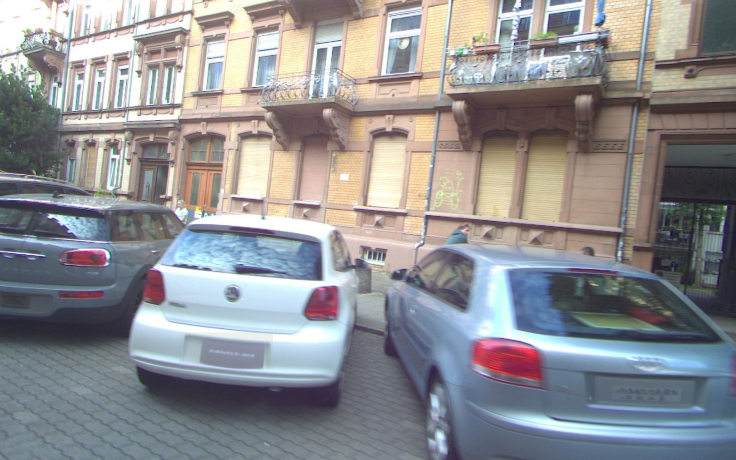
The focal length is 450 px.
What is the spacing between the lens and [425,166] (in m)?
12.4

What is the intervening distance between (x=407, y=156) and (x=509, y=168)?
9.48 ft

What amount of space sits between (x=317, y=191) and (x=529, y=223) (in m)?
6.82

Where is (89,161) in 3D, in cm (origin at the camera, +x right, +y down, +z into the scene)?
(-1362, -322, 2207)

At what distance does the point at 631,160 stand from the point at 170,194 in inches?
630

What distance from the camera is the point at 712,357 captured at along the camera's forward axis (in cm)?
224

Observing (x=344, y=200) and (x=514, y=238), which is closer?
(x=514, y=238)

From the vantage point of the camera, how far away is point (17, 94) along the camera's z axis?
20227 millimetres

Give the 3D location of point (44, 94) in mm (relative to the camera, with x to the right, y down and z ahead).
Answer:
(-15243, -6164, 21294)

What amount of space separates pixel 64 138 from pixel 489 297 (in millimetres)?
26527

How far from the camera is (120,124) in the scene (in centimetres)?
2036

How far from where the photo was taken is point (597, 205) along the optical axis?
394 inches

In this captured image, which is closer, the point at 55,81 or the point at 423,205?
the point at 423,205

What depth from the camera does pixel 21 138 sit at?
2006 centimetres

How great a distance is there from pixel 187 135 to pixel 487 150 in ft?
39.7

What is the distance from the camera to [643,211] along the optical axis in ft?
31.7

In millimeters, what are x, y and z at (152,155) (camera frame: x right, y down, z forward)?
(-9686, -3226, 20231)

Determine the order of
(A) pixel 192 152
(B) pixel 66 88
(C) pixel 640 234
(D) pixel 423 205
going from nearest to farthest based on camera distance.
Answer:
(C) pixel 640 234
(D) pixel 423 205
(A) pixel 192 152
(B) pixel 66 88

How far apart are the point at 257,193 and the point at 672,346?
1488 centimetres

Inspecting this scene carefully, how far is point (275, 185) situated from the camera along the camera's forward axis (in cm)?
1530

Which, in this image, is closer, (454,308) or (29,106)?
(454,308)

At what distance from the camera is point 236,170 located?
53.7 ft

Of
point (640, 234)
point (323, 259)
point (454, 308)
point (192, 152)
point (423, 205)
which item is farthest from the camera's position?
point (192, 152)
